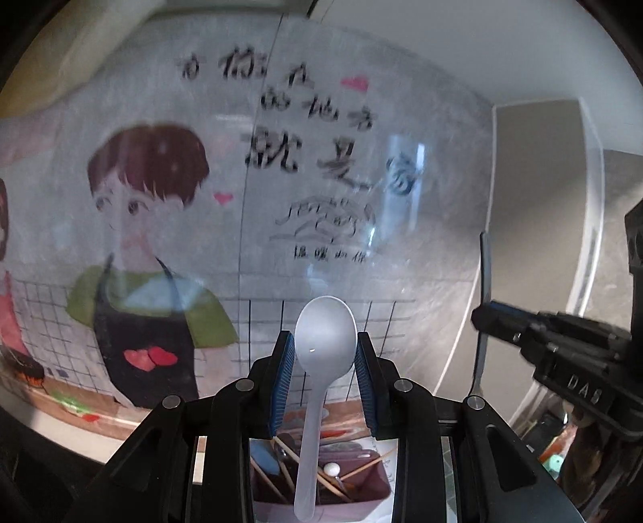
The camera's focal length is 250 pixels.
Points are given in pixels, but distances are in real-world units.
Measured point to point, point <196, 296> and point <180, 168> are 148mm apart.
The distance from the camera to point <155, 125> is 192mm.
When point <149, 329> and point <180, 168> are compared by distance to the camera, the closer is point <180, 168>.
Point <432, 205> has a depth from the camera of 324mm.
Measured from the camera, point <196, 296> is 265mm away.
